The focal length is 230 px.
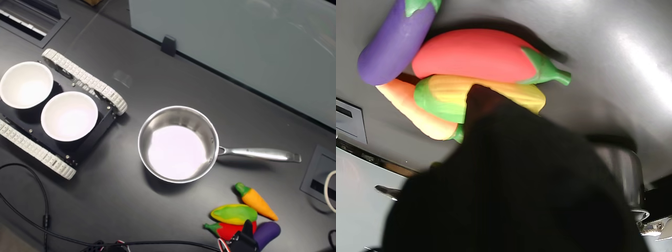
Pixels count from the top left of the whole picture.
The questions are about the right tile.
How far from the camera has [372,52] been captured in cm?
15.4

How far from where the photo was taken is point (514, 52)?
0.509 feet

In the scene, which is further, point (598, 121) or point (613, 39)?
point (598, 121)

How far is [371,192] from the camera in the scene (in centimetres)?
46.1

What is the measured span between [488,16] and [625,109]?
177 millimetres

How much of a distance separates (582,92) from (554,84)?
31mm

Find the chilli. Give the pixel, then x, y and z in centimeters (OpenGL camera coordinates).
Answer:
(472, 55), at (-1.9, 5.2, -15.7)

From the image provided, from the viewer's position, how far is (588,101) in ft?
0.72

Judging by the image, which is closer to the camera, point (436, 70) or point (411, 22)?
point (411, 22)

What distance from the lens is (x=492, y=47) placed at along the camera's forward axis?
154 millimetres

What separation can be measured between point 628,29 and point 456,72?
0.14m

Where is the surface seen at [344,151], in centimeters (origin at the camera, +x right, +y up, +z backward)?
(-37.6, -6.0, -44.0)

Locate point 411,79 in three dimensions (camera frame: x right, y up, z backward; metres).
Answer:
(-0.094, 0.052, -0.225)

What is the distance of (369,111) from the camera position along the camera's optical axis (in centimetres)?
29.9

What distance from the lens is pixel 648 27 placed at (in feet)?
0.43

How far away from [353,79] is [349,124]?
15.3cm

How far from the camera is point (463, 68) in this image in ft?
0.55

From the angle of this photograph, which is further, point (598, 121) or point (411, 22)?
point (598, 121)
